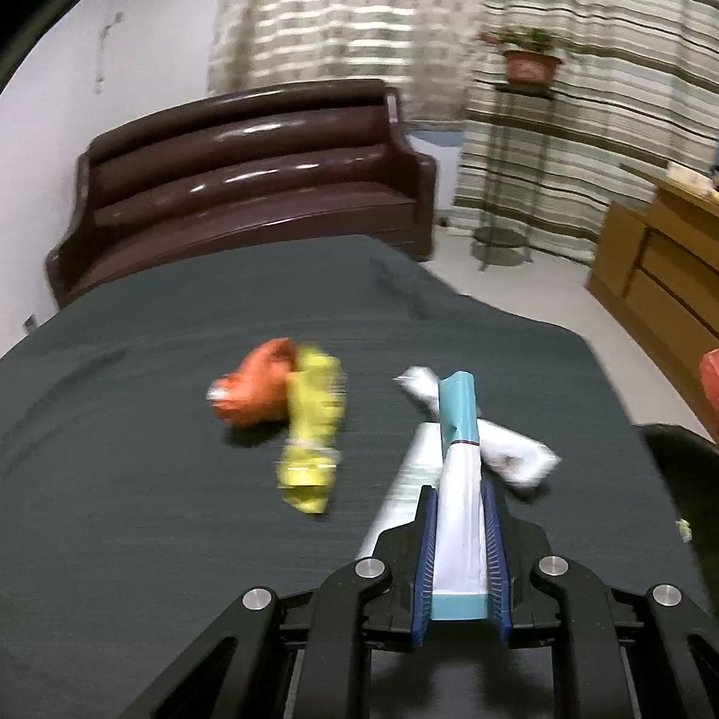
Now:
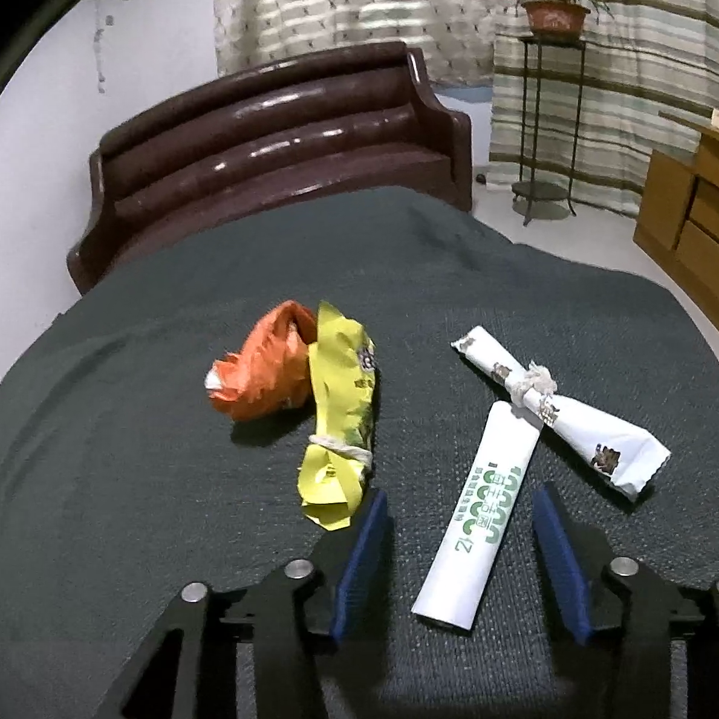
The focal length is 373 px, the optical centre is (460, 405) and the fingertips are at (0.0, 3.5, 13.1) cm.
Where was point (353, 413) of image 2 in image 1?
[327, 425]
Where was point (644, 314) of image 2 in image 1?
[559, 364]
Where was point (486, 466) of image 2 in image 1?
[414, 465]
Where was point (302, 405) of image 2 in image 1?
[284, 418]
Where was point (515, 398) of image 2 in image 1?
[441, 420]
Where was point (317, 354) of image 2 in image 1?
[302, 380]
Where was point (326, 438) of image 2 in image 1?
[302, 442]
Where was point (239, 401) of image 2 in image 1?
[237, 411]
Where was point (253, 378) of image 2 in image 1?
[249, 394]
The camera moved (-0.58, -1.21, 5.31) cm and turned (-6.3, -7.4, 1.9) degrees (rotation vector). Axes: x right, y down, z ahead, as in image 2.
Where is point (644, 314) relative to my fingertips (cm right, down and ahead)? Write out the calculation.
Match in image 1: (559, 364)
Lens distortion: too large to triangulate
Depth by eye ≈ 20.6 cm
Right of the camera ≈ 11.5 cm
Down from the camera ≈ -5.6 cm
From the fingertips = (right, down, depth) − fingertips = (11.5, -5.6, 20.6) − (0.0, 3.5, 13.1) = (11.5, -9.1, 7.5) cm
Would the fingertips close on that exact spot? no
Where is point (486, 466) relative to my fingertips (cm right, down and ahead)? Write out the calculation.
Match in image 1: (414, 465)
Lens distortion: small
Without the rotation = (414, 465) rotated by (6.3, 7.4, -1.9) degrees = (464, 424)
Shift in y = 424 − 466 = -42 px
Pixels from centre = 424 − 405 = 19 px
Depth = (focal length × move down − pixels from centre × move ahead) ÷ shift = (373 × (-1.21) − 19 × 5.31) ÷ (-42) = (-451.33 − 100.89) ÷ (-42) = -552.22 ÷ (-42) = 13.1 cm
Right of the camera = (x − centre x) × depth ÷ focal length = (486 − 460) × 13.1 ÷ 373 = 0.9 cm
Down from the camera = (y − centre y) × depth ÷ focal length = (466 − 405) × 13.1 ÷ 373 = 2.1 cm
From the fingertips = (right, down, depth) − fingertips = (0.9, 2.1, 13.1) − (0.0, 3.5, 13.1) = (0.9, -1.4, 0.0) cm
Would the fingertips close on that exact spot? maybe
